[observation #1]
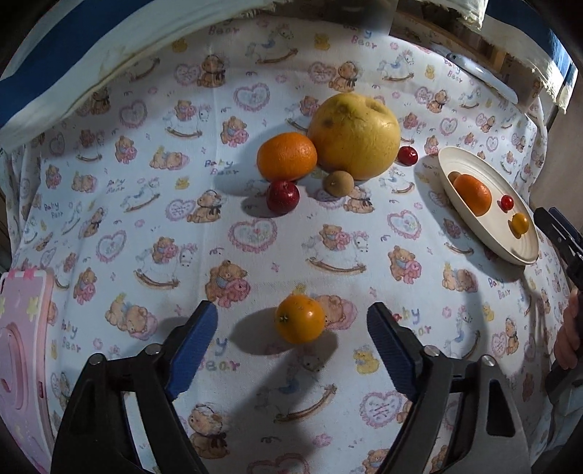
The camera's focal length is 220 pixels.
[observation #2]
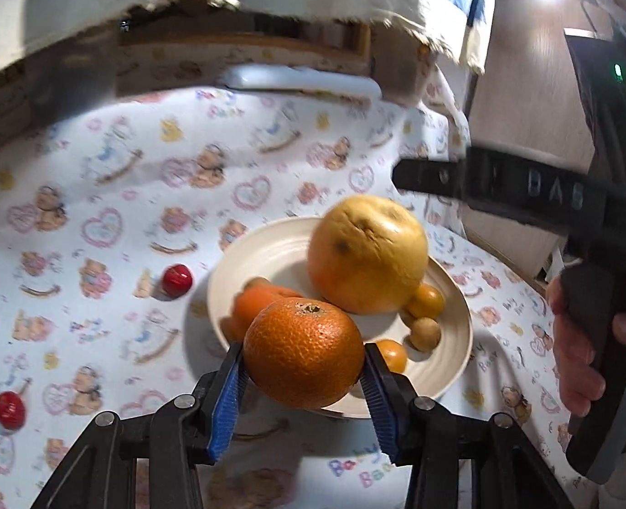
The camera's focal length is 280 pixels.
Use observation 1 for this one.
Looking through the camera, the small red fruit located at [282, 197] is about 0.166 meters away.
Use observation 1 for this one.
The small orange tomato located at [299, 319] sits 0.109 meters from the camera.
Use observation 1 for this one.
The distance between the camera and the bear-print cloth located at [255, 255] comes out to 0.156 meters.
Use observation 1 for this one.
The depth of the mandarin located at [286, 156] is 0.163 meters.
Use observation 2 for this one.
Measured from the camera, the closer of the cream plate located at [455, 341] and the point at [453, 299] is the cream plate located at [455, 341].
